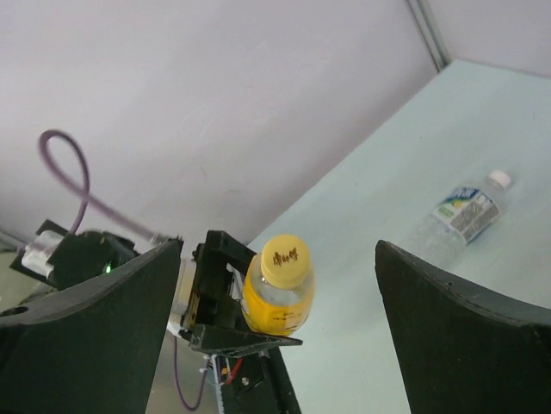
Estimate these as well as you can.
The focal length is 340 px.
Prompt: Which way would a fan aimed from the yellow cap seen at (286,254) at the white cap seen at (496,176) push the air, right or left as seen by the camera?
Response: right

Prompt: Looking from the camera, where would a wedge on the yellow cap seen at (286,254) stop it from drifting sideways into the white cap seen at (496,176), left or right?
Response: right

